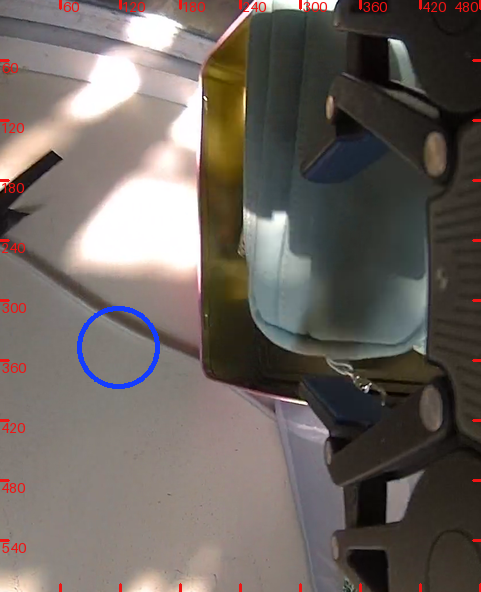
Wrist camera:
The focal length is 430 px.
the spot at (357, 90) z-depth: 85 millimeters
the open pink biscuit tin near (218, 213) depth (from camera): 375 millimeters
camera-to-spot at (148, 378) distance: 334 millimeters
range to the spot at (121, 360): 329 millimeters
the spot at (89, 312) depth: 334 millimeters
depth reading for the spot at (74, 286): 338 millimeters
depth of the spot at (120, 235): 388 millimeters
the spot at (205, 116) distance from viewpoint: 375 millimeters
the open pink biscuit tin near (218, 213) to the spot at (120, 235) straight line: 95 millimeters
